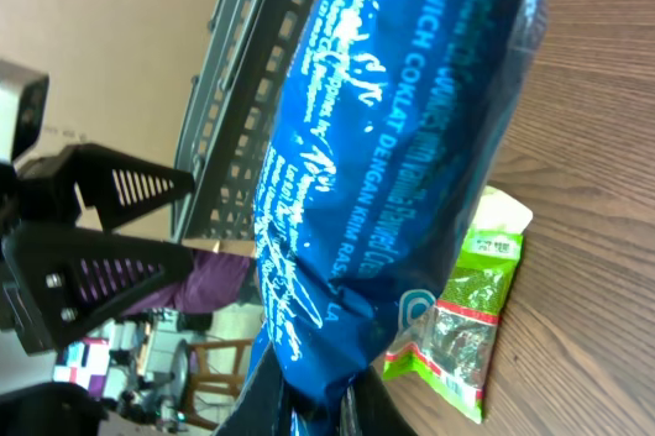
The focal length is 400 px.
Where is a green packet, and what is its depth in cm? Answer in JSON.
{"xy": [440, 348], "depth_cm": 43.6}
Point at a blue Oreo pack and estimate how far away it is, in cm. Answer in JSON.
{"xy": [413, 58], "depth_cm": 5.5}
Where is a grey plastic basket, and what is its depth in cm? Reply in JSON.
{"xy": [260, 17], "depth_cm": 44.8}
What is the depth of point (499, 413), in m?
0.376
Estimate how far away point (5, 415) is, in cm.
36.8
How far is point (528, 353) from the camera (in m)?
0.364
